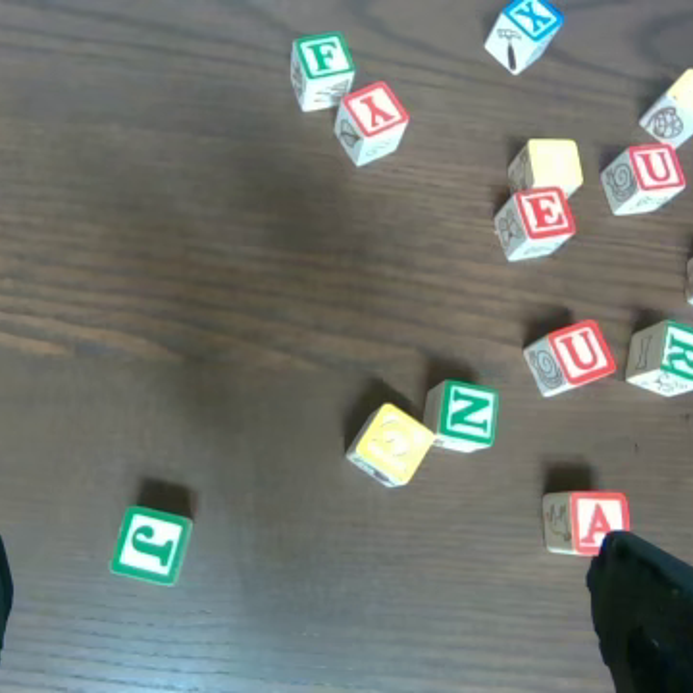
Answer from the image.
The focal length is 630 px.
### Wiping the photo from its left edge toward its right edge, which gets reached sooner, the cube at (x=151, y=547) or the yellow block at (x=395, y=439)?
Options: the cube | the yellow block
the cube

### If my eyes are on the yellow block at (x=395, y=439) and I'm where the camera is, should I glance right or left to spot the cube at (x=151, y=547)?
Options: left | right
left

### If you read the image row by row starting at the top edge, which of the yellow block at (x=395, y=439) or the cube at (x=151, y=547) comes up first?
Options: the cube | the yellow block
the yellow block

